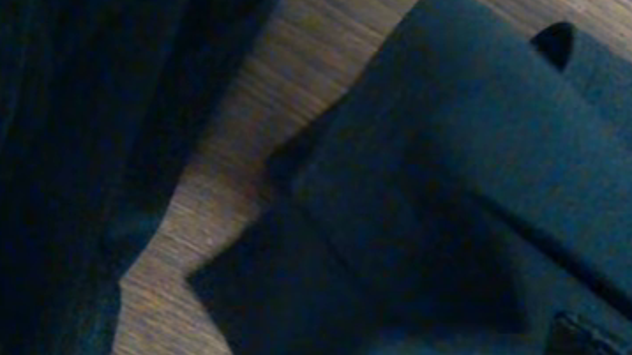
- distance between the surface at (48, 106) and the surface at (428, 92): 0.088 m
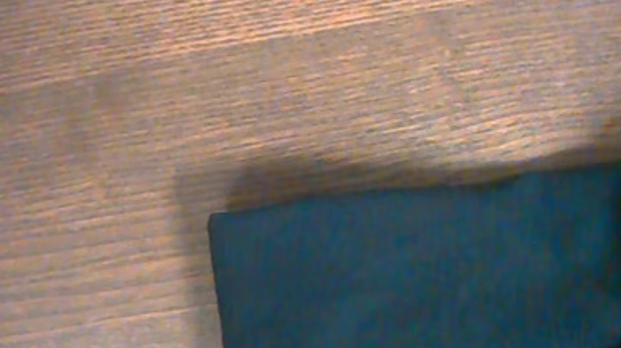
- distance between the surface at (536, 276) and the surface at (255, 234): 0.118 m
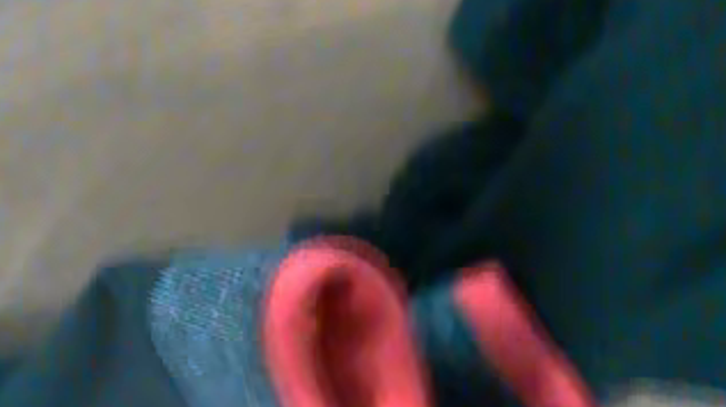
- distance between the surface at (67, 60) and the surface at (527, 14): 0.151 m
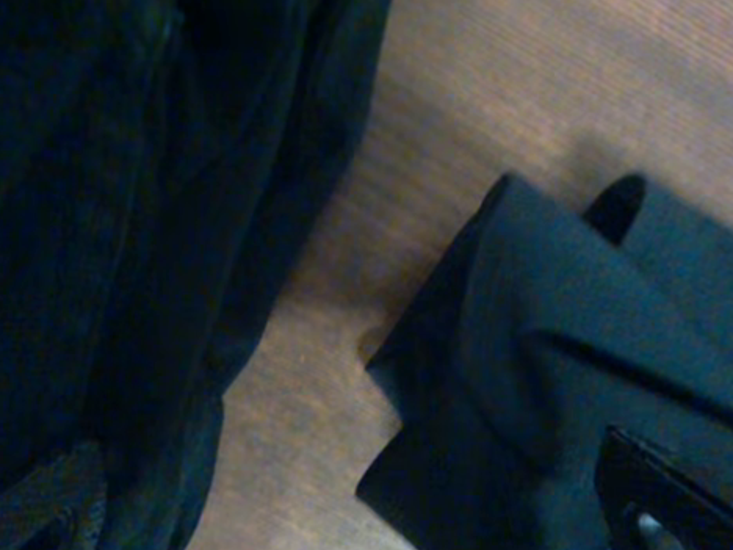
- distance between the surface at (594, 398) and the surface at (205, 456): 0.102 m
